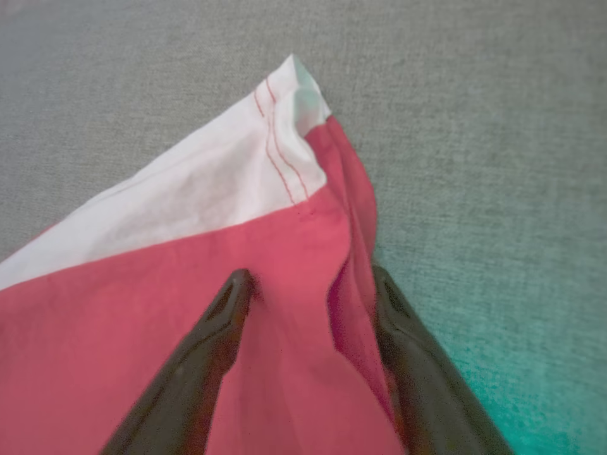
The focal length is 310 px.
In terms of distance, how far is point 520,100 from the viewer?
86 millimetres

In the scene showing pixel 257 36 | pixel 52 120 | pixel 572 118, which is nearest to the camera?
pixel 572 118

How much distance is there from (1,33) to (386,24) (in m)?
0.259

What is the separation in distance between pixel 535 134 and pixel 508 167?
1.1cm

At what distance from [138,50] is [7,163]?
4.09 inches

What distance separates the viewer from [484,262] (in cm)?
8.0

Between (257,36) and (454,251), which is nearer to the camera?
(454,251)

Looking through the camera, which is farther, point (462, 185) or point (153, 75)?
point (153, 75)

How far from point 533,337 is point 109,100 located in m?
0.184

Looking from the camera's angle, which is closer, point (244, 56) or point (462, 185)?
point (462, 185)

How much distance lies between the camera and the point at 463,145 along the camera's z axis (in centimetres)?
8.8

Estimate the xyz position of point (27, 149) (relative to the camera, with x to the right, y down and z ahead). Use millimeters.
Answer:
(-148, -42, 165)

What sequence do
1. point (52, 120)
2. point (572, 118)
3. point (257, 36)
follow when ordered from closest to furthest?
point (572, 118) → point (257, 36) → point (52, 120)

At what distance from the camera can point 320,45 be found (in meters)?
0.110

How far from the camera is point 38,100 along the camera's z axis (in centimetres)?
16.8

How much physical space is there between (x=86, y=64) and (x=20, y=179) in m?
0.071

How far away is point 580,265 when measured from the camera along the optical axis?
7.3cm

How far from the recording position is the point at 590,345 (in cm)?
7.0

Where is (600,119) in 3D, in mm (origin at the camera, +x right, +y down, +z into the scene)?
(76, -28, 79)

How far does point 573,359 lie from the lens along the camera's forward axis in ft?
0.230

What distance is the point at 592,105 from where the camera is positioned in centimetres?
8.0

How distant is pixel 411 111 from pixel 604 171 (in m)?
0.051

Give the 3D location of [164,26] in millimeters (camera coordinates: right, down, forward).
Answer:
(-61, -89, 142)
